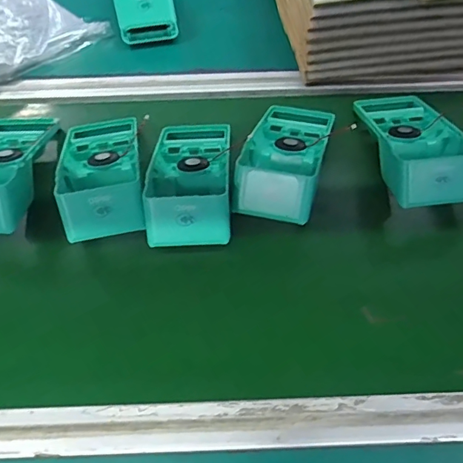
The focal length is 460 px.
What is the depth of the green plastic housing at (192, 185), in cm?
47.9
